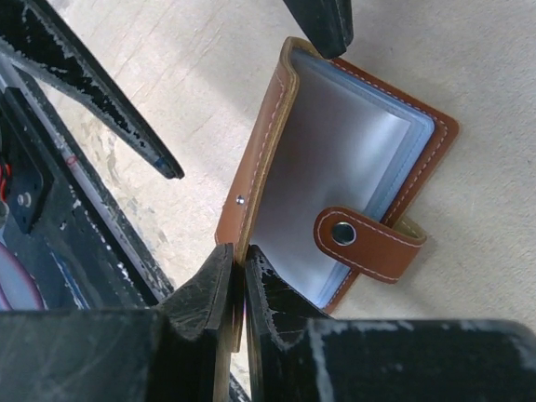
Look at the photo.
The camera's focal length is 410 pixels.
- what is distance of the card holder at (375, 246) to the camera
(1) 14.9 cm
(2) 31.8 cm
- (1) 14.9 cm
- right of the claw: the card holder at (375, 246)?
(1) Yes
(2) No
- (1) Yes
